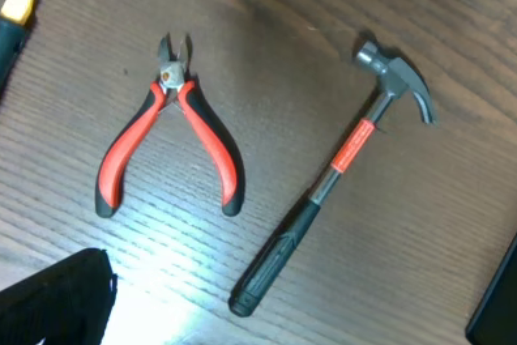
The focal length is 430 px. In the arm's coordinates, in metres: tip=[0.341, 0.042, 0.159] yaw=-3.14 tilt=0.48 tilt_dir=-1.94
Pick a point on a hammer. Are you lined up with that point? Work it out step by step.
Hammer: at (400, 79)
Going straight down, the gripper lands at: (267, 177)
Gap right in the image ≈ 0.080 m
Gap up in the image ≈ 0.062 m
Image right, in the arm's axes = (cos(yaw), sin(yaw)) = (cos(-3.14), sin(-3.14)) = (-1.000, -0.002)
Image up, in the arm's axes = (-sin(yaw), cos(yaw)) = (0.002, -1.000)
Move = gap right × image right + gap up × image up = 0.080 × (-1.000, -0.002) + 0.062 × (0.002, -1.000) = (-0.080, -0.062) m
New position = tip + move = (0.341, 0.042) + (-0.080, -0.062) = (0.261, -0.020) m
Distance to move = √((-0.080)² + (-0.062)²) = 0.101 m
Lined up (within 0.02 m)? 0.101 ≥ 0.02, so no
